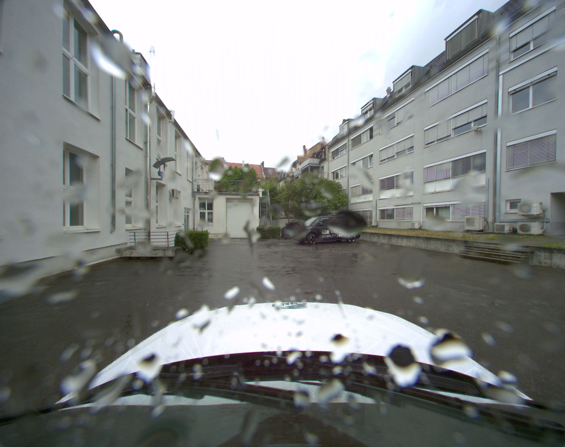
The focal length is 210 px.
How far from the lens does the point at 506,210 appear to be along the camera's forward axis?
12.3 m

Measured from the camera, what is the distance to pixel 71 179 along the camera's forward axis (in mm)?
6290

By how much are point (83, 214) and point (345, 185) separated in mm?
26599

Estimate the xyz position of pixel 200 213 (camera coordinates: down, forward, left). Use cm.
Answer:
(-86, 2160, 875)

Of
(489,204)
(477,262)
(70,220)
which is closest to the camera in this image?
(70,220)

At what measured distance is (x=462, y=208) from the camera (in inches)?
572

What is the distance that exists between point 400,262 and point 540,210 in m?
9.32

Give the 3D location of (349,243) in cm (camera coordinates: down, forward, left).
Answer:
(140, 1423, -426)

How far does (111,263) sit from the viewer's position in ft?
21.6

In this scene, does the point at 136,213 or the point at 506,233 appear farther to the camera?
the point at 506,233

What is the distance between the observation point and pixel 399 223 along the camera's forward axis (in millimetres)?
19769

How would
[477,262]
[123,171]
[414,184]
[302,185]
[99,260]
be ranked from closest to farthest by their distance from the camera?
[99,260] → [477,262] → [123,171] → [414,184] → [302,185]

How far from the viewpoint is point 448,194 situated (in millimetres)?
15373

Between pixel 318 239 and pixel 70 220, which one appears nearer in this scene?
pixel 70 220

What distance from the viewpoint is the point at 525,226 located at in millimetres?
11141

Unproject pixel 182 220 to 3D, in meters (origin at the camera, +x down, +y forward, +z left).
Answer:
(-0.10, 15.68, 7.68)

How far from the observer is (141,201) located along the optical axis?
973cm

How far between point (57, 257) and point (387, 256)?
10.8 m

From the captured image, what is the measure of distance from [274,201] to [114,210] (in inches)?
938

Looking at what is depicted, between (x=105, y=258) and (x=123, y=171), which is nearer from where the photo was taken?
(x=105, y=258)

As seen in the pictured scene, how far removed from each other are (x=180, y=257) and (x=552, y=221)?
58.1 ft

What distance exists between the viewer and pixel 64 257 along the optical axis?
5669mm

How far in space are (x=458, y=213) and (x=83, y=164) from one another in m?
20.3
